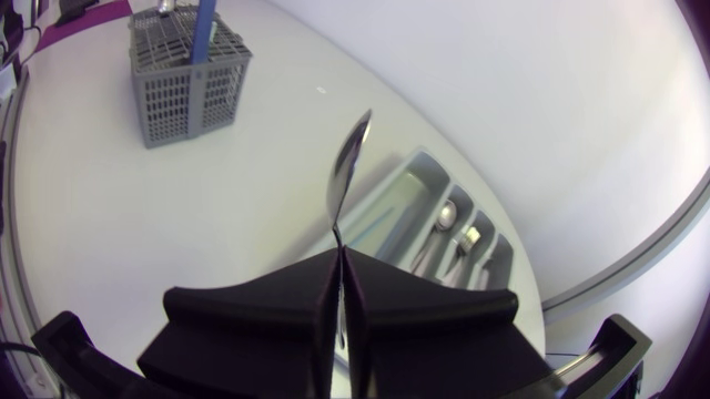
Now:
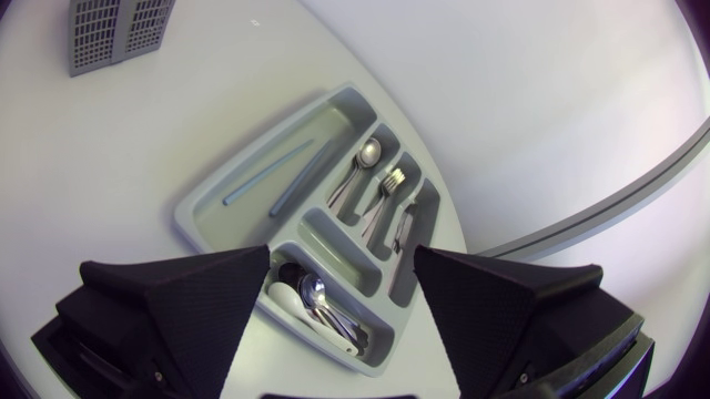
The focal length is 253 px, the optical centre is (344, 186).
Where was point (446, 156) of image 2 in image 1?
[516, 205]
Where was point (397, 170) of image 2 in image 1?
[472, 229]
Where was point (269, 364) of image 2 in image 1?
out of view
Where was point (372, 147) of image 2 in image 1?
[448, 210]
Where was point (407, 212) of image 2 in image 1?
[484, 268]
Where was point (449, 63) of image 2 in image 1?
[510, 110]
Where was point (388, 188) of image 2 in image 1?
[465, 248]
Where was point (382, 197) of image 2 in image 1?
[459, 258]
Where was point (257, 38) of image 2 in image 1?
[328, 107]
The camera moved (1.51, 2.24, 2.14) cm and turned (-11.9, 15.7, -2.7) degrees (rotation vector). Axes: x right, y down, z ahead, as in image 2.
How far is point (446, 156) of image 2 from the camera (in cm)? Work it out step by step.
Same point in image 1: (516, 205)
Lens distortion: too large to triangulate
Estimated depth: about 71.5 cm
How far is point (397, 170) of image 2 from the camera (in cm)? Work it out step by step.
Same point in image 1: (472, 229)
Lens distortion: too large to triangulate
Estimated depth: about 45.5 cm
